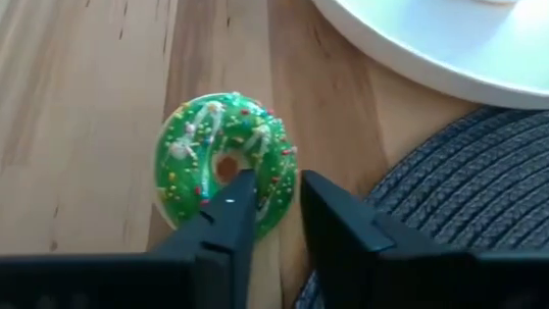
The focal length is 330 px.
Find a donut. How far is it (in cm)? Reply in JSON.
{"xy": [222, 137], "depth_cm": 10.1}
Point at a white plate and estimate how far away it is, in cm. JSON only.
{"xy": [486, 52], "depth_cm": 14.5}
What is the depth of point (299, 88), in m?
0.14
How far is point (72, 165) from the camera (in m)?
0.12
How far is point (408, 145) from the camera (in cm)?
12.9
